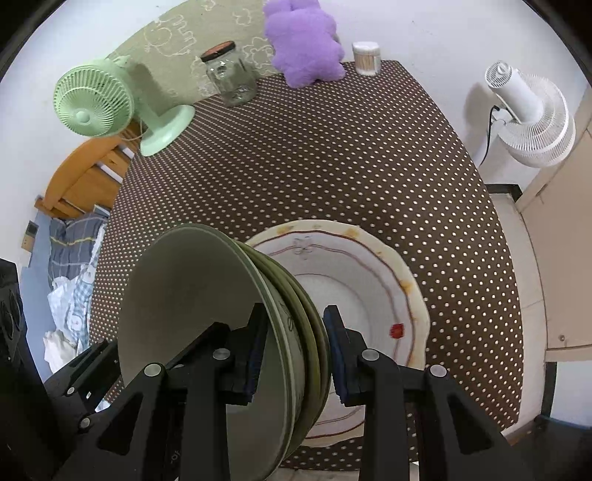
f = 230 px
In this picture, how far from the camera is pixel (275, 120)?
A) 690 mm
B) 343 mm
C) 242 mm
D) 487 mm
B
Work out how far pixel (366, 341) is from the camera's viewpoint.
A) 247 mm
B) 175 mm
B
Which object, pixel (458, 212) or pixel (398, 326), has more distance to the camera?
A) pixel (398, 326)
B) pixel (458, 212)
B
